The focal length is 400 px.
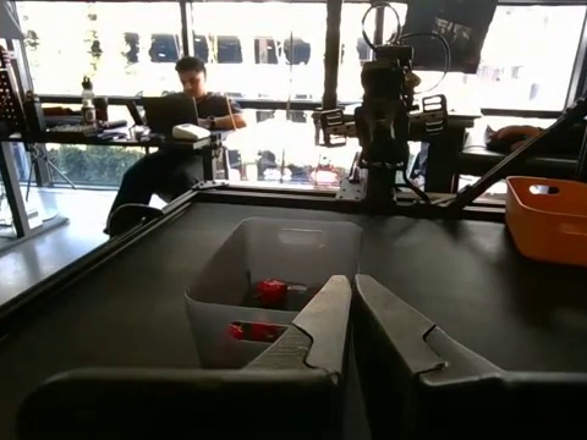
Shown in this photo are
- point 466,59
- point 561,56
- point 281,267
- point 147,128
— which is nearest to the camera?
point 281,267

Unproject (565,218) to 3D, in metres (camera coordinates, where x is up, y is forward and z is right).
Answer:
(0.003, 0.505, 0.363)

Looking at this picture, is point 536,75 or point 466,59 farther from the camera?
point 536,75

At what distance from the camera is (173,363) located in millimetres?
351

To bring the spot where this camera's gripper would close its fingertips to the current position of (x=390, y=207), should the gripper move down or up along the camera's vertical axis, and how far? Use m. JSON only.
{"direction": "up", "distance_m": 0.045}

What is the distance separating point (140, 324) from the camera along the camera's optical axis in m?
0.407

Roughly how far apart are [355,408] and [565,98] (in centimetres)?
351.6

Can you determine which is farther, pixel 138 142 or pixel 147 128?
pixel 147 128

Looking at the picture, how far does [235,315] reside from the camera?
291 millimetres

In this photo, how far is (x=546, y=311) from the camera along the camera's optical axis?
16.83 inches

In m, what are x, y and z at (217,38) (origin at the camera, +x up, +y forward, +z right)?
(1.463, 3.234, -0.611)

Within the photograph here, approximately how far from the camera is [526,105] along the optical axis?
9.839 ft

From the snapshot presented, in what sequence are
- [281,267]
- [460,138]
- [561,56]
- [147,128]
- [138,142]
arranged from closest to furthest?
1. [281,267]
2. [460,138]
3. [138,142]
4. [147,128]
5. [561,56]

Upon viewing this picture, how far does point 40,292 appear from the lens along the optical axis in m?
0.432

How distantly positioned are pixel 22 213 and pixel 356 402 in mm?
3124

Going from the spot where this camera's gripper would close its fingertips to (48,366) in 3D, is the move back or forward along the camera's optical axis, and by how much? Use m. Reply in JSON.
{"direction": "forward", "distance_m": 0.240}

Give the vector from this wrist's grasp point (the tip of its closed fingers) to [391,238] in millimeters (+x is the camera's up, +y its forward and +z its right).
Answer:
(-10, 514, 141)

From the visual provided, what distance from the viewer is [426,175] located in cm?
105.4

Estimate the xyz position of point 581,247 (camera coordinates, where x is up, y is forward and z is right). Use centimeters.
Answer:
(-3.8, 51.5, 39.4)

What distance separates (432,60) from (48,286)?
113.9 centimetres

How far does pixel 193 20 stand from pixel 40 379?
3421mm

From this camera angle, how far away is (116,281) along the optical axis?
48.9 centimetres

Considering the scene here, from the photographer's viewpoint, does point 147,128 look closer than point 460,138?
No

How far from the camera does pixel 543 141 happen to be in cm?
65.4

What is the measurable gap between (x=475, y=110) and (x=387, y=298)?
1.132m

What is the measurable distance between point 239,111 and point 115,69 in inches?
58.38

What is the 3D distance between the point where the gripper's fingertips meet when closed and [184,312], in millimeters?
355
